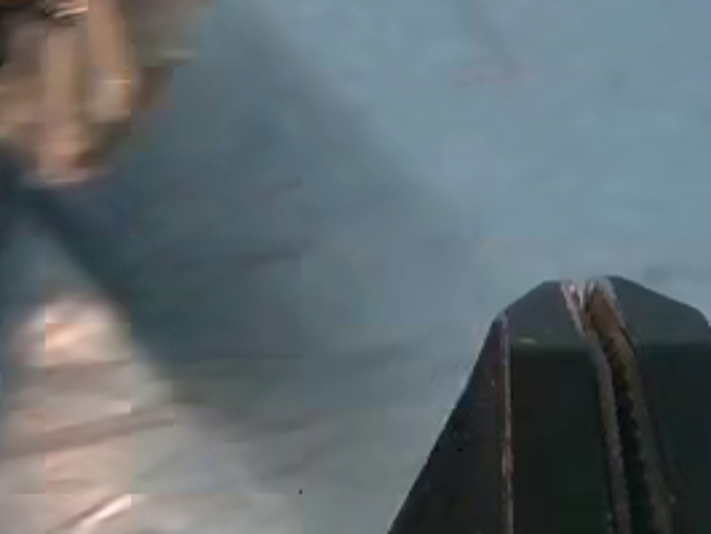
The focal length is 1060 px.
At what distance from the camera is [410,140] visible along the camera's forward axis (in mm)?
207

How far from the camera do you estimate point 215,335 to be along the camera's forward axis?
0.616 ft

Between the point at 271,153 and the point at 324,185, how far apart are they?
0.039ft

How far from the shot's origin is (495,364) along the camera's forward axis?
8.2cm

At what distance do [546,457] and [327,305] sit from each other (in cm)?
12.3

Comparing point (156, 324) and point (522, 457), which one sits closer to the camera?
point (522, 457)

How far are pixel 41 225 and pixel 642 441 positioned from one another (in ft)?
0.473

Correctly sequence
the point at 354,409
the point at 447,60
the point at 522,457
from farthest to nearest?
the point at 447,60 → the point at 354,409 → the point at 522,457

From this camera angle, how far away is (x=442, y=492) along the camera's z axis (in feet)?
0.249

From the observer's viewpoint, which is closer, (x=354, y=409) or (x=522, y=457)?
(x=522, y=457)

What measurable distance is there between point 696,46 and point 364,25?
72mm

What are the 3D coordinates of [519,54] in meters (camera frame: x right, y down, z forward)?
(0.034, -0.044, 0.217)

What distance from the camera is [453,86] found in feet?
0.697

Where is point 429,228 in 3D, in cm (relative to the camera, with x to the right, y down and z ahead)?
(1.4, -0.7, 19.9)

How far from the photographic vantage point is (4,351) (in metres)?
0.184

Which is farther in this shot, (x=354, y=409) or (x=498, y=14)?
(x=498, y=14)

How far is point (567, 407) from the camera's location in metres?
0.074

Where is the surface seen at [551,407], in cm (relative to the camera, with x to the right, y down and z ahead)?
(1.4, 1.0, 7.4)

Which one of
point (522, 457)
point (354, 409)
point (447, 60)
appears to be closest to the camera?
point (522, 457)

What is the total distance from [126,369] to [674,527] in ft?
0.437

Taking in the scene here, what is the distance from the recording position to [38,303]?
18.7 cm

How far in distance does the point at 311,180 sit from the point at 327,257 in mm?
16

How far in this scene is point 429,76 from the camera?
0.697 ft
